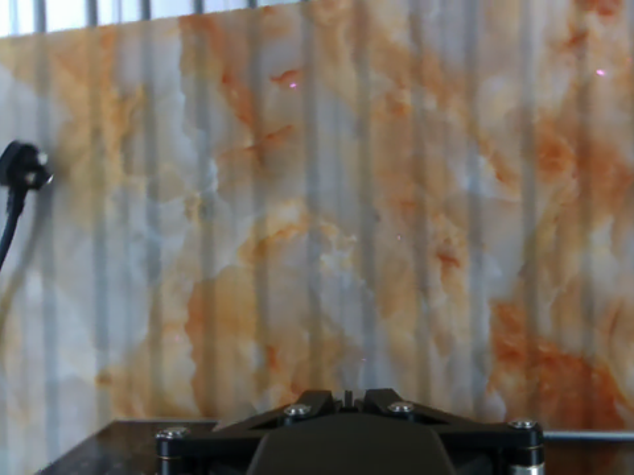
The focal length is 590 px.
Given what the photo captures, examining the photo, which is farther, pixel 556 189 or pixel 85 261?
pixel 85 261

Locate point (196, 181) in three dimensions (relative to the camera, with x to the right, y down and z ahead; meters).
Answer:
(-0.091, -0.042, 0.455)

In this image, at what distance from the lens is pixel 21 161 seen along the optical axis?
1.443 ft

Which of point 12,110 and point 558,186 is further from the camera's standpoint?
point 12,110

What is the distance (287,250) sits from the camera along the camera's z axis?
1.474 feet

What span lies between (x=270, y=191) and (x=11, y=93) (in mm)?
210

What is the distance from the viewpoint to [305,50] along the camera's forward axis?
17.65 inches

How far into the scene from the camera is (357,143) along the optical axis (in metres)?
0.445

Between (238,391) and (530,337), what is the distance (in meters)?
0.222

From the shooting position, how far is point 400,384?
1.451 feet

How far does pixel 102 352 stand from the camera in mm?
463

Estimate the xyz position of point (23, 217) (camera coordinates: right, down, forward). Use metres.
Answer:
(-0.222, -0.015, 0.468)

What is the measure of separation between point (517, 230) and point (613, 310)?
92 millimetres

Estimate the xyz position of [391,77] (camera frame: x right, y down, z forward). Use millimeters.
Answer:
(56, -119, 443)

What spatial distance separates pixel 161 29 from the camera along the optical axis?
0.458 metres

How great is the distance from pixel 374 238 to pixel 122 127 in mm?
207

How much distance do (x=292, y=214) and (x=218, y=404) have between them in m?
0.154

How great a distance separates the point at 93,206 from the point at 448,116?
27.5cm

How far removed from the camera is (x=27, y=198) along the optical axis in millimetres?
468

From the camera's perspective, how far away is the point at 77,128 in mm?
464
